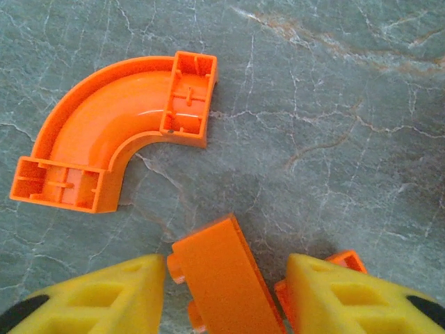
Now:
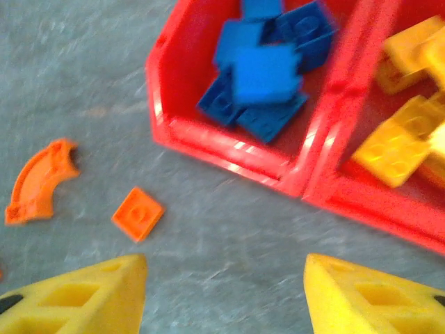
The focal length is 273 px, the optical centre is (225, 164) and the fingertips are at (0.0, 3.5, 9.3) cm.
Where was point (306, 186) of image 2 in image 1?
out of view
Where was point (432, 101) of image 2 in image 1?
out of view
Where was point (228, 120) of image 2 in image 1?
out of view
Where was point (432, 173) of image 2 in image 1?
out of view
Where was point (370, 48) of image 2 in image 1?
out of view
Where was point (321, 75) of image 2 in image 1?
out of view
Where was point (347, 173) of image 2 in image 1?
out of view
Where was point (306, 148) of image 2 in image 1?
out of view
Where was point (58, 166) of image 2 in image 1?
[177, 115]
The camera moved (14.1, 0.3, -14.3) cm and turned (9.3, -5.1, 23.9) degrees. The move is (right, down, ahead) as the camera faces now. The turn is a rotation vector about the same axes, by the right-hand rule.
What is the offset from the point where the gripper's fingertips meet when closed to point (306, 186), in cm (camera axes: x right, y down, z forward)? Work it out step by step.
In image 1: out of view, so can't triangulate
Estimated depth ~ 17.4 cm
Right of the camera = (x - centre x) * depth / focal length = (306 - 225) * 17.4 / 273 = 5.2 cm
Down from the camera = (y - centre y) * depth / focal length = (186 - 164) * 17.4 / 273 = 1.4 cm
Offset = (right, down, depth) - fingertips = (5.2, 1.4, 17.4) - (0.0, 3.5, 9.3) = (5.2, -2.1, 8.1) cm
Between the fingers? no
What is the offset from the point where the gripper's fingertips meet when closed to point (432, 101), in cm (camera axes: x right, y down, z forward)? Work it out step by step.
In image 1: out of view, so can't triangulate
Estimated depth ~ 18.4 cm
Right of the camera ~ 14.1 cm
Down from the camera ~ -4.3 cm
Offset = (right, down, depth) - fingertips = (14.1, -4.3, 18.4) - (0.0, 3.5, 9.3) = (14.1, -7.8, 9.1) cm
Between the fingers? no
